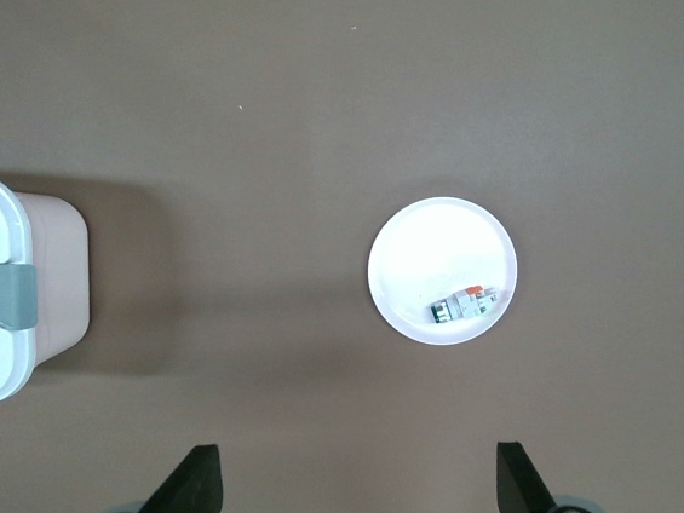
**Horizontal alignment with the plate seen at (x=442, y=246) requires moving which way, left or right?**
Right.

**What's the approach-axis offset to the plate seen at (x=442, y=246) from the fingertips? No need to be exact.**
Approx. 44 cm.

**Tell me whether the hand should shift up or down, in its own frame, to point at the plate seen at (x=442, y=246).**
Up.

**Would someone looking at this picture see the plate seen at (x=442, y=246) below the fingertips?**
No.

